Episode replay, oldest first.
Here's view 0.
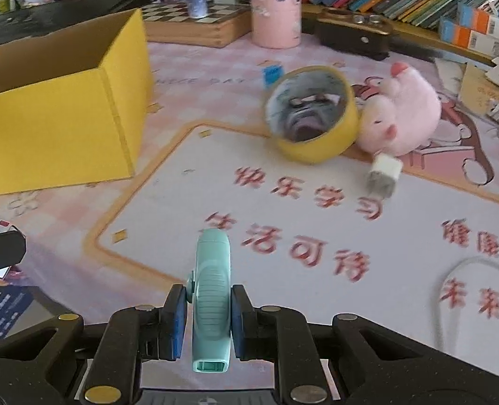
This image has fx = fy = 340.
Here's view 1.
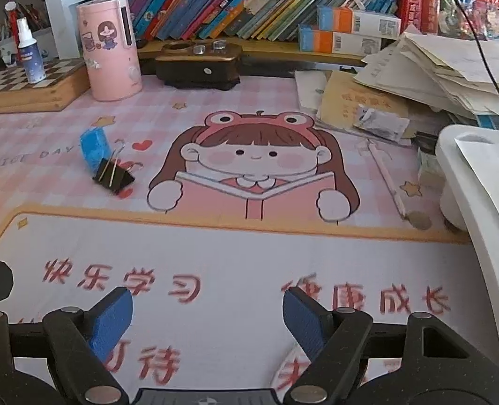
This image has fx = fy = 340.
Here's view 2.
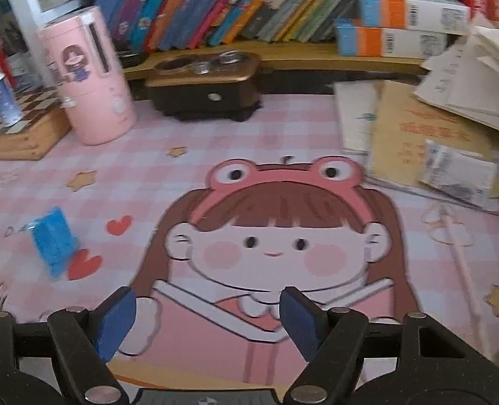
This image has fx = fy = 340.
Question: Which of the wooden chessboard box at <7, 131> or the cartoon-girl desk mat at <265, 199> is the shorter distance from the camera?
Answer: The cartoon-girl desk mat.

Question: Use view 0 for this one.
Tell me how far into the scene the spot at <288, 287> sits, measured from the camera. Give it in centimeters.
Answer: Its depth is about 24.2 centimetres.

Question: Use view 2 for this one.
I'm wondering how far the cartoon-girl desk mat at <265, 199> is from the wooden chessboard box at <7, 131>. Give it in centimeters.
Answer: My estimate is 36.6 centimetres.

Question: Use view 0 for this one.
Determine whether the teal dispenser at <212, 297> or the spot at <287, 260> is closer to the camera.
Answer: The teal dispenser at <212, 297>, I think.

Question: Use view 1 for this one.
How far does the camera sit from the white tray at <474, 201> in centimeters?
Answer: Roughly 23.6 centimetres.

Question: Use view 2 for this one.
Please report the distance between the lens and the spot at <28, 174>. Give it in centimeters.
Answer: 38.1 centimetres from the camera.

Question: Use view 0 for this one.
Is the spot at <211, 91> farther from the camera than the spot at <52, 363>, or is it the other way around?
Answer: Farther: the spot at <211, 91>

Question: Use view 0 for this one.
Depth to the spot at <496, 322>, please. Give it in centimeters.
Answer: The spot at <496, 322> sits about 21.0 centimetres away.

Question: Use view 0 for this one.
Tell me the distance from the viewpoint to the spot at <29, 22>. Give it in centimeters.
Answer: Approximately 76.4 centimetres.

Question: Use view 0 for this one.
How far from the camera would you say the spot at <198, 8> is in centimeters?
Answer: 55.0 centimetres, roughly.

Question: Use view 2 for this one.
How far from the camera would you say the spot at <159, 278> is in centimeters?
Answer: The depth is 24.4 centimetres.

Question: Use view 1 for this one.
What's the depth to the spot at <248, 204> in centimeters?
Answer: That's 32.4 centimetres.

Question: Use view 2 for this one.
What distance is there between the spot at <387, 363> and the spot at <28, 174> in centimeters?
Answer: Best guess: 43.4 centimetres.

